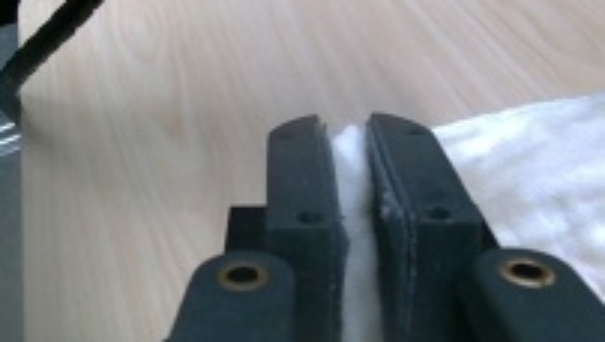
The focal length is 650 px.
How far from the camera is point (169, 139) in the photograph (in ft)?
0.95

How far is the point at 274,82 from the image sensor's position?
0.995 feet

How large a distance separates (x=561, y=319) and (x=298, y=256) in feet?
0.10

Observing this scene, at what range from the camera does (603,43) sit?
288 mm

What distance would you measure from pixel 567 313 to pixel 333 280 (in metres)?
0.03

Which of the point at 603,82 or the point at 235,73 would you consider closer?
the point at 603,82

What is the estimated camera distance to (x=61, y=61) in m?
0.34

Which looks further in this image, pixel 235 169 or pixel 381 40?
pixel 381 40

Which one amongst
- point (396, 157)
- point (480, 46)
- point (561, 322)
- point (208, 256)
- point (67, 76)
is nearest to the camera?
point (561, 322)

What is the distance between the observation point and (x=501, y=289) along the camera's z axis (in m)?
0.07

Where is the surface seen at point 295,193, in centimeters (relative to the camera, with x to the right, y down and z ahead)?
(-0.1, 0.3, 8.6)

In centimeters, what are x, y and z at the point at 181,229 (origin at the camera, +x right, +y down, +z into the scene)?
(-4.7, 2.3, 25.5)

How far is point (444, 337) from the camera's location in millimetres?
80

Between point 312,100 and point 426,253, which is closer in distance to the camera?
point 426,253

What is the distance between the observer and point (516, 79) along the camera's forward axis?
0.28 m

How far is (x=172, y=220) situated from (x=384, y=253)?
0.596ft

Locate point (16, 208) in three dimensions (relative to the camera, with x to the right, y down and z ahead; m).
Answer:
(-0.519, 0.067, 1.172)

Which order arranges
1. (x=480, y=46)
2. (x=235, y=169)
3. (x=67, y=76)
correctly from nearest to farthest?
(x=235, y=169) < (x=480, y=46) < (x=67, y=76)

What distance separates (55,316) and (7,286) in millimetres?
931

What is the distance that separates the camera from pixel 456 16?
31.5cm

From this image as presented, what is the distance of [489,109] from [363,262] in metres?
0.20

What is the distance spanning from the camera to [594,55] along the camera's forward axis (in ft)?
0.93

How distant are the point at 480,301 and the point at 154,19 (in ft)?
1.02
